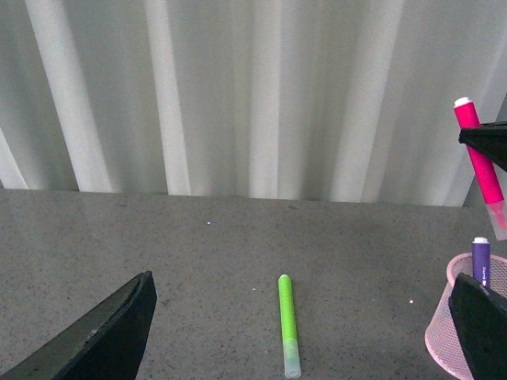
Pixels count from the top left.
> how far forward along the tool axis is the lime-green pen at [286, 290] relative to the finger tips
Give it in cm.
26.1 centimetres
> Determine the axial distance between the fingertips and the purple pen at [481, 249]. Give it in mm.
210 millimetres
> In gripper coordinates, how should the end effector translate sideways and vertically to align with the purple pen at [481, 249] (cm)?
Right 20.1 centimetres; down 13.9 centimetres
